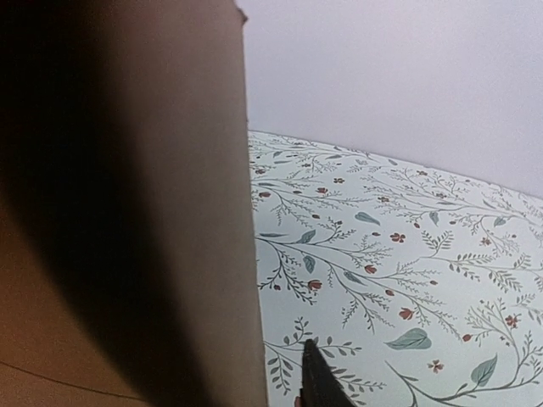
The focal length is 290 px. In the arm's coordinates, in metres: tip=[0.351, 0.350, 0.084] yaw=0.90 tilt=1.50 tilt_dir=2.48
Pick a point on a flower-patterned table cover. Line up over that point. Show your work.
Flower-patterned table cover: at (400, 263)
Where the gripper would land: below the image
Gap right in the image ≈ 0.112 m
Gap up in the image ≈ 0.129 m
Image right, in the arm's axes = (cos(yaw), sin(yaw)) = (cos(0.90), sin(0.90)) = (0.622, 0.783)
Image up, in the arm's axes = (-sin(yaw), cos(yaw)) = (-0.783, 0.622)
Move = gap right × image right + gap up × image up = 0.112 × (0.622, 0.783) + 0.129 × (-0.783, 0.622) = (-0.031, 0.168) m
New position = tip + move = (0.351, 0.350) + (-0.031, 0.168) = (0.320, 0.518) m
Distance to move = √((-0.031)² + 0.168²) = 0.171 m
Lined up to begin with (within 0.02 m)? 0.171 ≥ 0.02, so no
